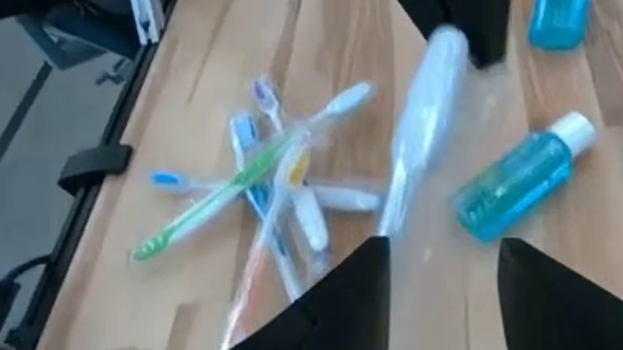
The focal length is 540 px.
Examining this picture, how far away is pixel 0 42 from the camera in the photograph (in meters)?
2.623

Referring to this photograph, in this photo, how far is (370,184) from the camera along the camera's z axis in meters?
0.339

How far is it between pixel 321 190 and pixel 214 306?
94 millimetres

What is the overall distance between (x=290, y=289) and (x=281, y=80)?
7.40 inches

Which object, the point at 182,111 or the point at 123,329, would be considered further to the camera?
the point at 182,111

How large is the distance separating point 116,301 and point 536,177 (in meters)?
0.272

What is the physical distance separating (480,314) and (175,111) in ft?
0.985

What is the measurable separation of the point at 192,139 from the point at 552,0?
0.283 m

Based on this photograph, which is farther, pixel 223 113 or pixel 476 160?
pixel 223 113

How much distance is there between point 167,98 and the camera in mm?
474

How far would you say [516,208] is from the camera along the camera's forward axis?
10.82 inches

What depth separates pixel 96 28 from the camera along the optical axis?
121.6 cm

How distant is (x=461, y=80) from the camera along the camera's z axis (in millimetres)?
107

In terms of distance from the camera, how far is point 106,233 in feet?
1.332

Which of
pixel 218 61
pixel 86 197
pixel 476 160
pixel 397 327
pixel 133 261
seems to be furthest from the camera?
pixel 218 61

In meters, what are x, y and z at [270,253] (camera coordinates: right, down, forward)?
(-0.023, 0.046, 0.321)

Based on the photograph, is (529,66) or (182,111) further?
(182,111)

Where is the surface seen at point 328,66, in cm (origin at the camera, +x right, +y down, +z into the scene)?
(1.4, -8.4, 42.0)

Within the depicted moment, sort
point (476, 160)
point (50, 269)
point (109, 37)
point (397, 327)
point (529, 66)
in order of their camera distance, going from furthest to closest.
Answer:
point (109, 37) > point (50, 269) > point (529, 66) > point (476, 160) > point (397, 327)

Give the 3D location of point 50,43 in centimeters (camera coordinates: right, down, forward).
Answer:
(-60.7, -31.1, 136.0)

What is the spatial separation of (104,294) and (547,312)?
1.139ft

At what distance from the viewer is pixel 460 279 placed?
0.919 ft

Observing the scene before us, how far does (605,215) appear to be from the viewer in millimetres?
266
